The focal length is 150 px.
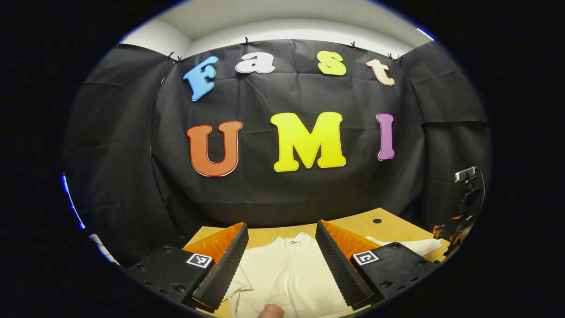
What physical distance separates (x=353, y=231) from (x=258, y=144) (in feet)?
2.223

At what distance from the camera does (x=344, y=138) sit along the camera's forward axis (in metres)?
0.676

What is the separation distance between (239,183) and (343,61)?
3.493ft

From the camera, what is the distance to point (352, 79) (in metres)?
0.692

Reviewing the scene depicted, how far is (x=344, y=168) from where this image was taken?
68.2 cm

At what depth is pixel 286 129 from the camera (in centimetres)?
66.1

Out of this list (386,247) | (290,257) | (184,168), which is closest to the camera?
(386,247)

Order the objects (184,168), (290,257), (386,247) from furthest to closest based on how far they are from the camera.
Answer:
(184,168) → (290,257) → (386,247)

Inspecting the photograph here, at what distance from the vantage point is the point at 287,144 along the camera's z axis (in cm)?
66.3

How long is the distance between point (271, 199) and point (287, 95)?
0.594 m

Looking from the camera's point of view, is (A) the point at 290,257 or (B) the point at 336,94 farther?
(B) the point at 336,94

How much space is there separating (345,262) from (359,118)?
0.793m

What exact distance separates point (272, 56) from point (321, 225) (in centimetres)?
96.1

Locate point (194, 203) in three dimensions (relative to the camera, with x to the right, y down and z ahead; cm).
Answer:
(-48.4, 27.3, 65.5)

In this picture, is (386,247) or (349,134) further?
(349,134)

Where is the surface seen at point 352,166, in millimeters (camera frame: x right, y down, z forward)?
(361, 41, 681)

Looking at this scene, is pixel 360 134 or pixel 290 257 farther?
pixel 360 134

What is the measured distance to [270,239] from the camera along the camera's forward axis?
58.0 cm

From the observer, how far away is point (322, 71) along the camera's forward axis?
26.71 inches

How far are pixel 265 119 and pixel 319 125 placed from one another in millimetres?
259

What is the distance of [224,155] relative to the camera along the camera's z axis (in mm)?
667

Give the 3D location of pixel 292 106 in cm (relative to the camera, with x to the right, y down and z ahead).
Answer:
(5.1, -29.3, 66.7)

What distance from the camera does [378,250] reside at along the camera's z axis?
61 millimetres
